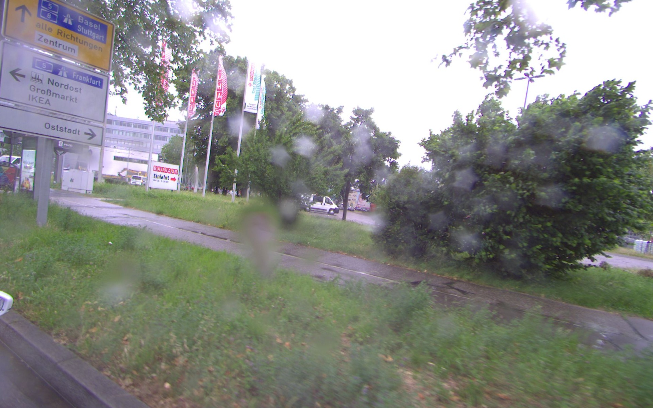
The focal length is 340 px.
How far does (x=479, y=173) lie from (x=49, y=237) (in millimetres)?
9816

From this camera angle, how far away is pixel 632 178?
6.89 m

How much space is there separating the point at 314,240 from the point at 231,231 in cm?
331

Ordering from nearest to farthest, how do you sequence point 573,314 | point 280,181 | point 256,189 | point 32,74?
1. point 573,314
2. point 32,74
3. point 280,181
4. point 256,189

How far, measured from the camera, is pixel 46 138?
7.35 metres

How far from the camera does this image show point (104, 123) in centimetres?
819

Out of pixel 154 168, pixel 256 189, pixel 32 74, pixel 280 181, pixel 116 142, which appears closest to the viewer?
pixel 32 74

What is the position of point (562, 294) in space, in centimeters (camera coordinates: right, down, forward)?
(542, 180, 776)

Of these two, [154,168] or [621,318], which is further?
[154,168]

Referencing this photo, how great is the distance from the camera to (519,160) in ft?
31.5

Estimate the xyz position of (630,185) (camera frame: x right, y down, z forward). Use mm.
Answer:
(7472, -659, 8281)

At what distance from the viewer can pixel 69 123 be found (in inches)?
302

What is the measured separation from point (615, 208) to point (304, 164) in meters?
9.74

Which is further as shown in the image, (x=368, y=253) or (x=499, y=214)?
(x=368, y=253)

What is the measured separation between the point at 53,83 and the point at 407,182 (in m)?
9.40

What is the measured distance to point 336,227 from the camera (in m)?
15.1

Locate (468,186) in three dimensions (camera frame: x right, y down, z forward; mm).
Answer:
(4149, -745, 9883)

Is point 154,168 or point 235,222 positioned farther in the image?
point 154,168

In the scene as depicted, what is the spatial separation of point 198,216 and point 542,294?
1283 centimetres

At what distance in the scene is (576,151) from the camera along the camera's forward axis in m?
7.26

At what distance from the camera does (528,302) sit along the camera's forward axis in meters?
6.88

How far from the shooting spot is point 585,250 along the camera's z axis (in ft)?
26.1

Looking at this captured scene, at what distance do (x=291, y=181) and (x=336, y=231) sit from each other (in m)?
2.96
